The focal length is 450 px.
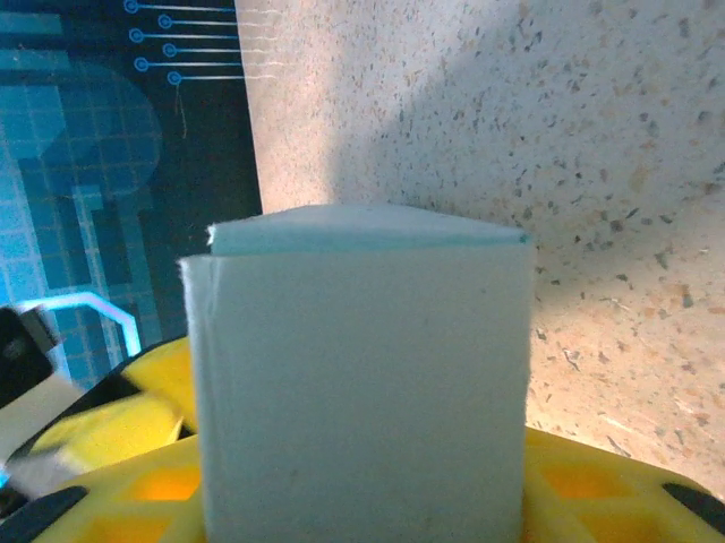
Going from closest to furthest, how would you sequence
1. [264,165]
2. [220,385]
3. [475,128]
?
[220,385]
[475,128]
[264,165]

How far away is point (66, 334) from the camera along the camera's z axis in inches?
24.22

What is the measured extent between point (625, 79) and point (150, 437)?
18.5 cm

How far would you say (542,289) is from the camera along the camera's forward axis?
12.5 cm

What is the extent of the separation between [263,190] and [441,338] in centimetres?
55.9

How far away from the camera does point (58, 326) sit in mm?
610

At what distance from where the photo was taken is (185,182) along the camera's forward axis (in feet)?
2.108

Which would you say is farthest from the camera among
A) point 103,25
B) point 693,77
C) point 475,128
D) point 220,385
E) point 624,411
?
point 103,25

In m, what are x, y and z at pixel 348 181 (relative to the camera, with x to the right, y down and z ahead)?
(-0.009, -0.057, 0.266)

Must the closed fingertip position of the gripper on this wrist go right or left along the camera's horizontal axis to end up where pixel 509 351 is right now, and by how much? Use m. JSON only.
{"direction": "right", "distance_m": 0.016}

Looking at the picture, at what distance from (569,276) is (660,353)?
0.094 ft

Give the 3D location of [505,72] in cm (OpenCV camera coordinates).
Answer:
(4.0, -5.8, 12.5)

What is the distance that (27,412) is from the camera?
0.686 feet

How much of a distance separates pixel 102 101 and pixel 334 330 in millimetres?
686

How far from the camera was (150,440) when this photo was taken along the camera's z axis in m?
0.166

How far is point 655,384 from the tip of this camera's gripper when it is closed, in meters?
0.063

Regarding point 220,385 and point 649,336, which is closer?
point 220,385

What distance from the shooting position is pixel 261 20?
1.425 feet

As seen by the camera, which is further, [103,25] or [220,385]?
[103,25]

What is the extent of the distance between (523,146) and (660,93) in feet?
0.130

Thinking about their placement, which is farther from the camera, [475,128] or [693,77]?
[475,128]

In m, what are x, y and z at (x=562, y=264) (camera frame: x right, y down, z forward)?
(0.052, -0.003, 0.116)

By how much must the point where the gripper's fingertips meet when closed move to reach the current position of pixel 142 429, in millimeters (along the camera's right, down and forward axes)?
(-85, 23, 73)

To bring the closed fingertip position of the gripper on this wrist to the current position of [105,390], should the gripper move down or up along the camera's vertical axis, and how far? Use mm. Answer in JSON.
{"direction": "down", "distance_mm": 24}

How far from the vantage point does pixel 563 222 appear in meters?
0.114

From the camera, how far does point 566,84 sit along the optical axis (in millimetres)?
106

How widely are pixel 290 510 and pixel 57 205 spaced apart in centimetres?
68.0
